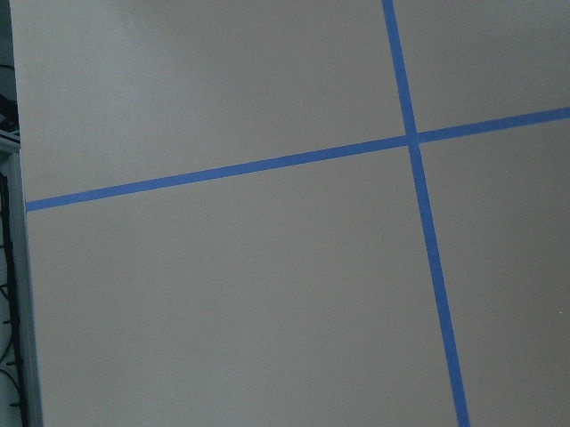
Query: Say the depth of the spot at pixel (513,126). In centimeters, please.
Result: about 37.4 centimeters
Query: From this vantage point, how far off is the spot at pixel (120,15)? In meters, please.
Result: about 0.441 meters
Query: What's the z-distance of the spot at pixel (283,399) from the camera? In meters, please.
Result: about 0.385 meters
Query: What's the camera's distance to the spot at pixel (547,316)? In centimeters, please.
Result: about 35.7 centimeters
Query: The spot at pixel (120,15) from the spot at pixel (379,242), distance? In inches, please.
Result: about 14.2 inches
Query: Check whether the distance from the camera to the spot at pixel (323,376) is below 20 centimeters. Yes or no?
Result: no
